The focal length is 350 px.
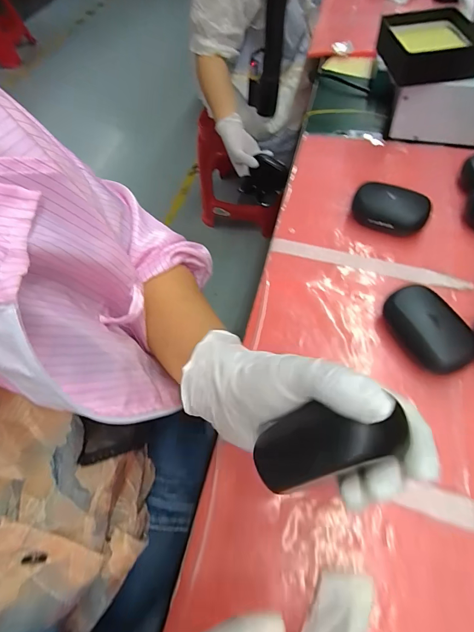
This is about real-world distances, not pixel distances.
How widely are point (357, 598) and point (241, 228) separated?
124.1cm

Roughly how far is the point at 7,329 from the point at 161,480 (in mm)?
257

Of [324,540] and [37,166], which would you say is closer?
[37,166]

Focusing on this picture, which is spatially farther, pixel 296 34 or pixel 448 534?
pixel 296 34

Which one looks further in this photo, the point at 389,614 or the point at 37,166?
the point at 389,614

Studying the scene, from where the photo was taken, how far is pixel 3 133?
16.3 cm

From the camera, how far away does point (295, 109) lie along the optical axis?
0.878 metres

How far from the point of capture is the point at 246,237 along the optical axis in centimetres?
135.3

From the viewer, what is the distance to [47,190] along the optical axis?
0.184 m

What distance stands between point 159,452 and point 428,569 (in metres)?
0.235

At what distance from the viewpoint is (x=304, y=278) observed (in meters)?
0.378

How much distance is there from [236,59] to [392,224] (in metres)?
0.678

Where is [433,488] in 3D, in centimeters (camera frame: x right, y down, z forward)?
(15.1, 12.8, 28.1)

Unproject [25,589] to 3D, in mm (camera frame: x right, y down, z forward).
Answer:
(-103, 131, 198)

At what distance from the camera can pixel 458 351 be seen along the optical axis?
0.296 m

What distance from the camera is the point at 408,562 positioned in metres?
0.268

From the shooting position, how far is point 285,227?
415mm

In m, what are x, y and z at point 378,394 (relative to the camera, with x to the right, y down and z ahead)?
(0.063, 0.033, 0.158)

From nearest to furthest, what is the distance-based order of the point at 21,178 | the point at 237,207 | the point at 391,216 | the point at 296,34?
the point at 21,178 < the point at 391,216 < the point at 296,34 < the point at 237,207

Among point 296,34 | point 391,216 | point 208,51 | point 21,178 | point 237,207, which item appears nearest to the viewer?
point 21,178

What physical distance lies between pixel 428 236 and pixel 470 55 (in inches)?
8.24

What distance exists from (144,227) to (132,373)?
0.437 ft

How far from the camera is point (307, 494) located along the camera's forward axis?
289 millimetres
